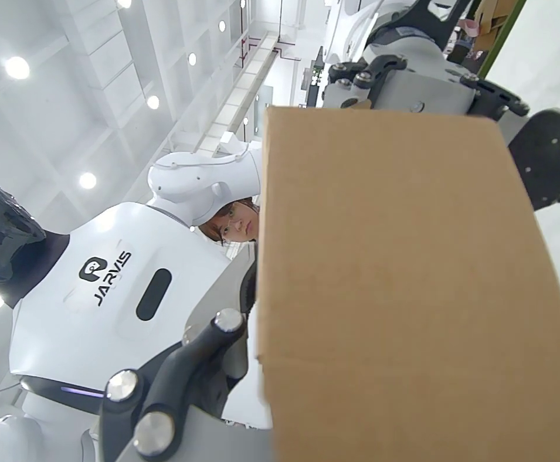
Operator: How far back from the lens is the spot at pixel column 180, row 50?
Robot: 510.7 centimetres
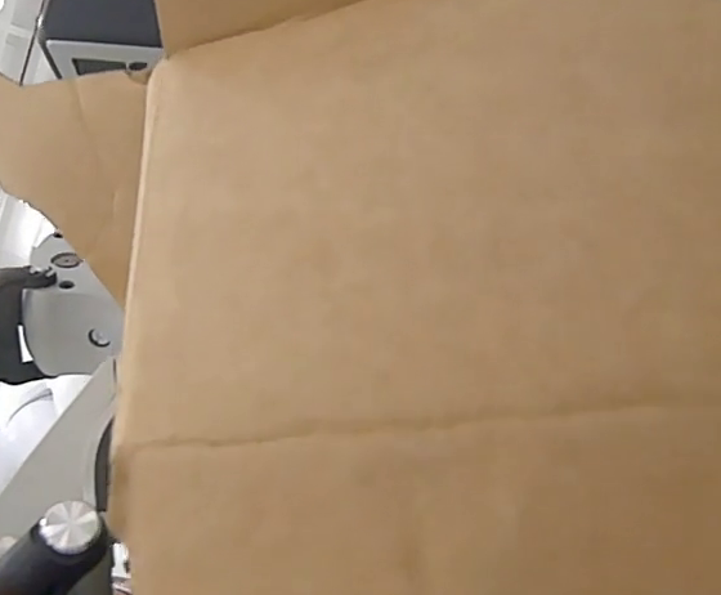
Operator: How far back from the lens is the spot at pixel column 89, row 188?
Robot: 11.8 centimetres
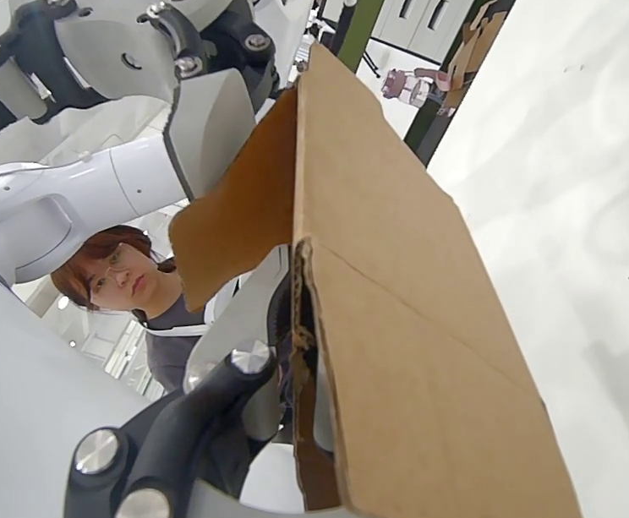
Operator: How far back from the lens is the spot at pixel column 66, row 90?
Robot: 16.7 centimetres
